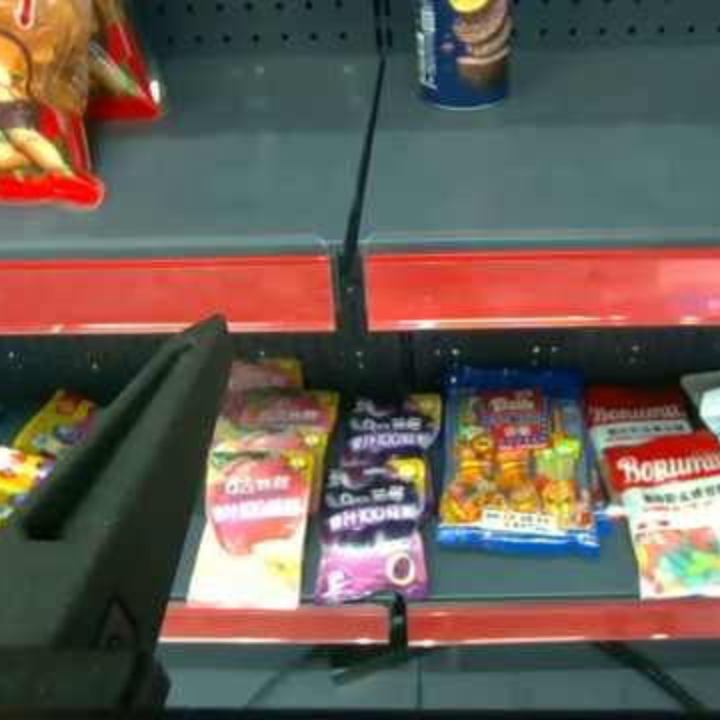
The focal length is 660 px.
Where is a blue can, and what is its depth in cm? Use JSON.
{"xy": [447, 79], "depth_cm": 45.2}
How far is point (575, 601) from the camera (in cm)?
62.4
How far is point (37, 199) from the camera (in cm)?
38.5
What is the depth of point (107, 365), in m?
0.809
